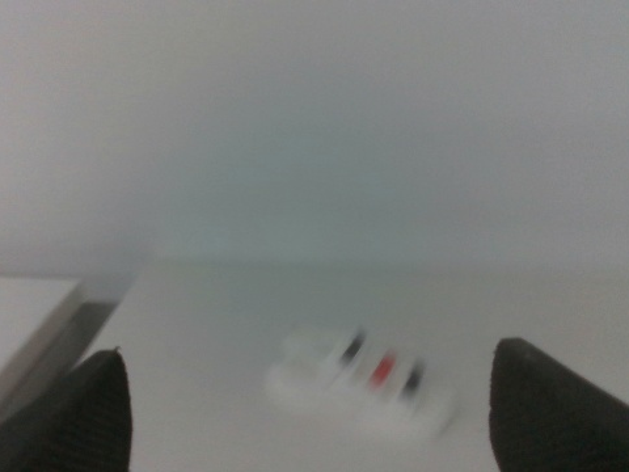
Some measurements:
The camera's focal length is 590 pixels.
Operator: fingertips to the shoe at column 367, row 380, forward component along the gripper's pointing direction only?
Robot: Looks like 26.7 cm.
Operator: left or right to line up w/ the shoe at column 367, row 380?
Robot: The shoe at column 367, row 380? right.
